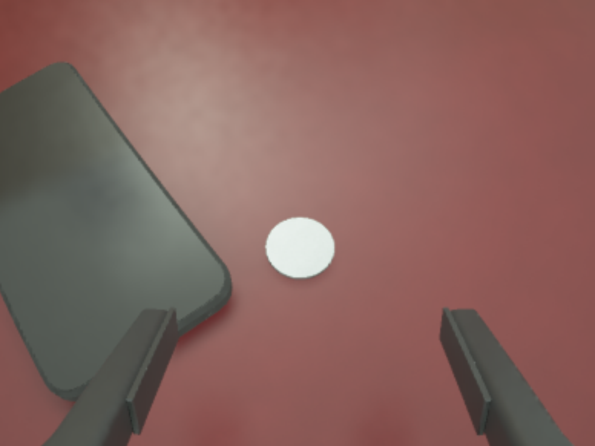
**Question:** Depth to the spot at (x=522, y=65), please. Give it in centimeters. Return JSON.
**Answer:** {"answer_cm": 24.0}

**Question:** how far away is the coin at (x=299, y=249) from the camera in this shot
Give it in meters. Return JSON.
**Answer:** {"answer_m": 0.184}

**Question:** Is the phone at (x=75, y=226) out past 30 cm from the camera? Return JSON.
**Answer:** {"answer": false}

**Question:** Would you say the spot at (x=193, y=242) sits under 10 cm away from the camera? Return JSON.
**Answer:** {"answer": false}

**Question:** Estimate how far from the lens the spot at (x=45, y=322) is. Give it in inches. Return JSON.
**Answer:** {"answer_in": 6.3}

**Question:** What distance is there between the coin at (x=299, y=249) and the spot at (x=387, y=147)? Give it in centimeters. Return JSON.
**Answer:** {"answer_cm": 5.8}

